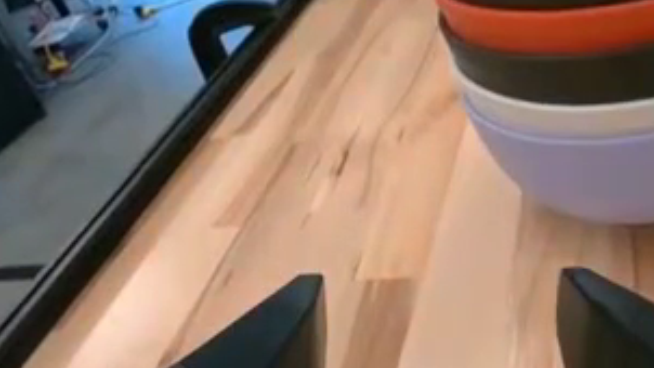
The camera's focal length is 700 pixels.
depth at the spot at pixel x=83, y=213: 106 in
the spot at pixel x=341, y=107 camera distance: 21 in
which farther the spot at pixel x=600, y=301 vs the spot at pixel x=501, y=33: the spot at pixel x=501, y=33
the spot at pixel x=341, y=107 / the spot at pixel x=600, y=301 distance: 18 in
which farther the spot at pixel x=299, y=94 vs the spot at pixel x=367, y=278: the spot at pixel x=299, y=94
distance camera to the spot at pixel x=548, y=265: 12 in
